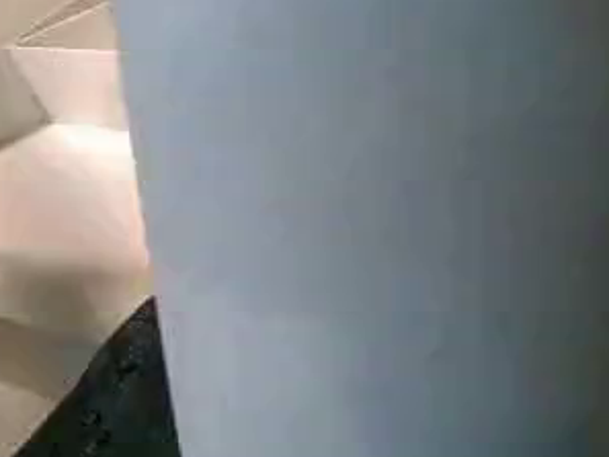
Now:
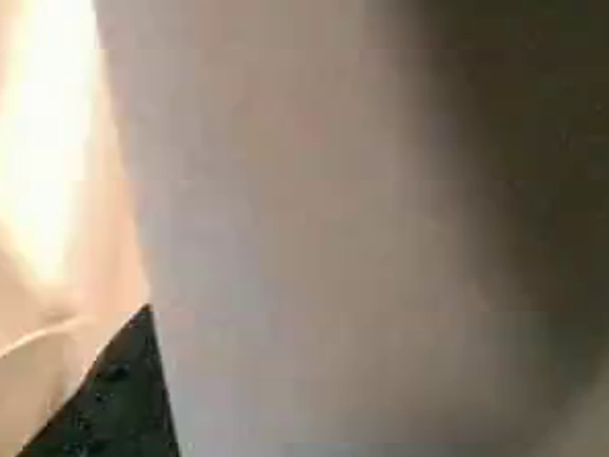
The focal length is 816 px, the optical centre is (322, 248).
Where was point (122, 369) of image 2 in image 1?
on the gripper
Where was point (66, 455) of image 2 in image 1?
on the gripper
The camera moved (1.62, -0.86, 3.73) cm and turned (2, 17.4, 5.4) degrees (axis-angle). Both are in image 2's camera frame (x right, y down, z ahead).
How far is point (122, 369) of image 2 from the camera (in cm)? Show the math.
Same point in image 1: it moves with the camera, so can't triangulate
Depth by eye ≈ 8.0 cm
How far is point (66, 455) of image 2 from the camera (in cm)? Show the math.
Same point in image 1: it moves with the camera, so can't triangulate
Depth by eye ≈ 7.0 cm
